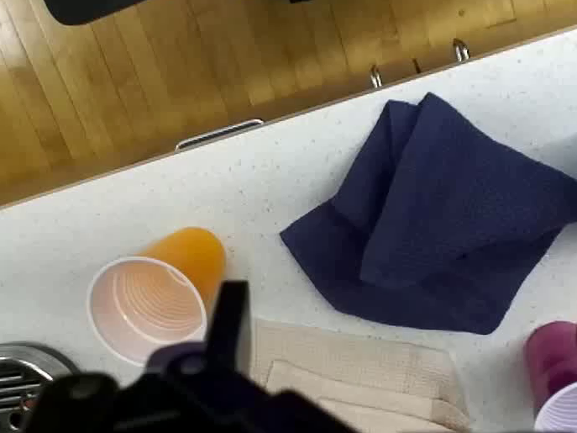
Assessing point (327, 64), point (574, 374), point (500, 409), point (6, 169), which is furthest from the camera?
point (6, 169)

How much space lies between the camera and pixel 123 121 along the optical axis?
1425 mm

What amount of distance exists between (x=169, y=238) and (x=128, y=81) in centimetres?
95.9

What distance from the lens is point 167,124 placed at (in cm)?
140.5

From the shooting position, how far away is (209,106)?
4.512 feet

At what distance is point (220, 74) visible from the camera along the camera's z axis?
1.353 metres

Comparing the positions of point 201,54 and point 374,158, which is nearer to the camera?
point 374,158

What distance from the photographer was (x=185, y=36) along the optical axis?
134.7 cm

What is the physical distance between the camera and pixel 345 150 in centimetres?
51.6

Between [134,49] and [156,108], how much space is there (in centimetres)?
13.5

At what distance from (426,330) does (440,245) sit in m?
0.123

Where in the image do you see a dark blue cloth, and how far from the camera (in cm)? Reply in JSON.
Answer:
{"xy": [453, 206], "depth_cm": 45.8}

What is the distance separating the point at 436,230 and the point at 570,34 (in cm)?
18.1

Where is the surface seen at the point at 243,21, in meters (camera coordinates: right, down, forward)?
(-0.093, -0.409, 1.313)

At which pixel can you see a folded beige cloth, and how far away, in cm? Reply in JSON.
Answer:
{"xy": [362, 366], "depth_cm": 55.9}

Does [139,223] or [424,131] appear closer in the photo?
[424,131]

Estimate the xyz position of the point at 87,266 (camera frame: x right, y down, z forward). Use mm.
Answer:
(-190, 48, 587)

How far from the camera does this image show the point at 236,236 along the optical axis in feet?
1.812

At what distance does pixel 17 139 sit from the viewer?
1.496 m
